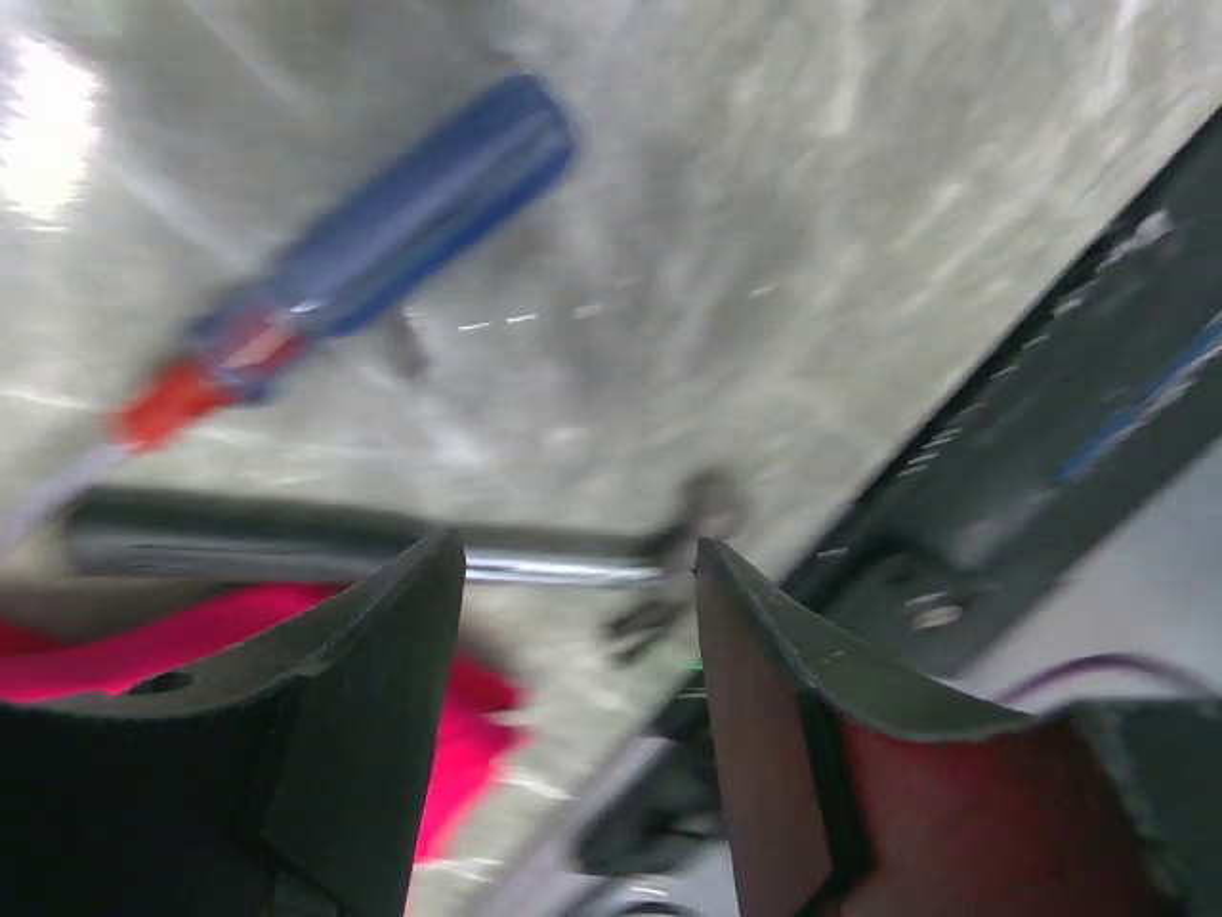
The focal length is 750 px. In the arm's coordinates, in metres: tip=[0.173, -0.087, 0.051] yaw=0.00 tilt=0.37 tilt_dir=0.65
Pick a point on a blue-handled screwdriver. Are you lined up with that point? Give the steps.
Blue-handled screwdriver: at (506, 148)
Where the gripper would land: (529, 421)
Gap right in the image ≈ -0.003 m
Gap up in the image ≈ 0.069 m
Image right, in the arm's axes = (cos(yaw), sin(yaw)) = (cos(0.00), sin(0.00)) = (1.000, 0.000)
Image up, in the arm's axes = (-sin(yaw), cos(yaw)) = (0.000, 1.000)
Move = gap right · image right + gap up · image up = -0.003 · (1.000, 0.000) + 0.069 · (0.000, 1.000) = (-0.003, 0.069) m
Goal = tip + move = (0.173, -0.087) + (-0.003, 0.069) = (0.170, -0.018) m
Length of the move = √((-0.003)² + 0.069²) = 0.069 m
Lined up (within 0.02 m)? 0.069 ≥ 0.02, so no
